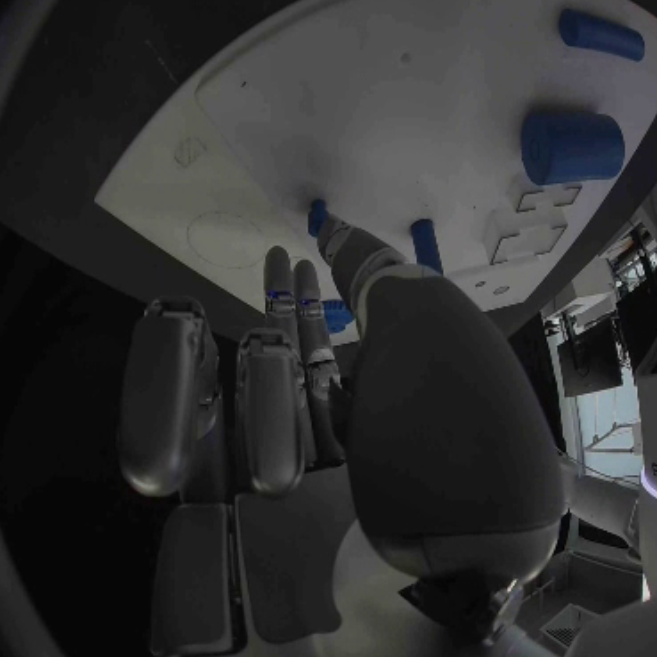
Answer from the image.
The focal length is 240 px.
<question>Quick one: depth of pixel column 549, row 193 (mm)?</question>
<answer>The depth is 114 millimetres.</answer>
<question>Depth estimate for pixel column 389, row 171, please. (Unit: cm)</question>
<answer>Pixel column 389, row 171 sits about 11.3 centimetres away.</answer>
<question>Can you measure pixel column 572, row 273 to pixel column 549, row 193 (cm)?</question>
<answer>I'd say 26.9 centimetres.</answer>
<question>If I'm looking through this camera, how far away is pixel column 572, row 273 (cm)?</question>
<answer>Maybe 25.2 centimetres.</answer>
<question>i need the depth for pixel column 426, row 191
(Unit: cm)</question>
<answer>Roughly 12.4 centimetres from the viewpoint.</answer>
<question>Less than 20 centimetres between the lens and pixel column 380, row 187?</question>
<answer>Yes</answer>
